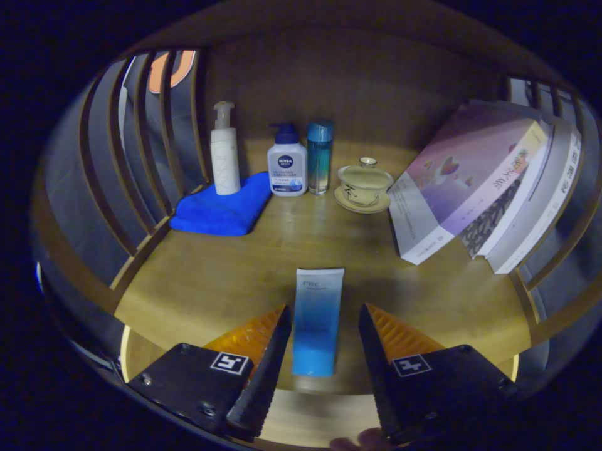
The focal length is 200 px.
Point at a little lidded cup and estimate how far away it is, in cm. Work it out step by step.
Pixel: (364, 183)
Edges: (339, 180), (387, 190)
Apparent size = √((387 - 339)² + (190 - 180)²) = 49 px
Physical size ≈ 6.6 cm
Depth = focal length × physical size / apparent size = 200 × 6.6 / 49 = 26.9 cm
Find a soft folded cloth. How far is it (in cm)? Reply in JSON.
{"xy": [224, 211], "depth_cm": 24.7}
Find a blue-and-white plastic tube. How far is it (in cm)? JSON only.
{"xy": [316, 321], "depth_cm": 14.4}
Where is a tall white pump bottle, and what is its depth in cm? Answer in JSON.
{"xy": [224, 152], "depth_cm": 26.4}
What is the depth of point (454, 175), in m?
0.180
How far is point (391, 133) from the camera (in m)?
0.271
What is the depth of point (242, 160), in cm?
32.5
